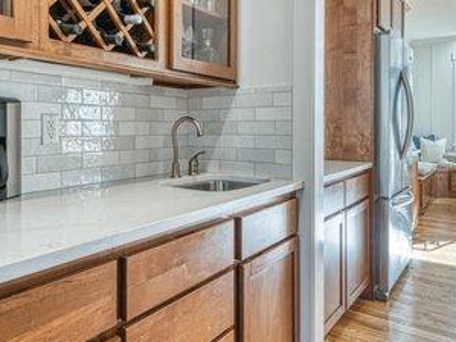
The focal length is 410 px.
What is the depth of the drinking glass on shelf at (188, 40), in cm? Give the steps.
Endpoints: (188, 25), (188, 58)
Real span ≈ 14.4 cm
Span in the image = 58 - 25 = 33 px
Distance from the camera = focal length × real span / span in the image = 410 × 14.4 / 33 = 178.9 cm
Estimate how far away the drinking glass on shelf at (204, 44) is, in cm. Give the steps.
Endpoints: (206, 27), (205, 61)
Real span ≈ 15.8 cm
Span in the image = √((206 - 205)² + (61 - 27)²) = 34 px
Distance from the camera = focal length × real span / span in the image = 410 × 15.8 / 34 = 190.5 cm
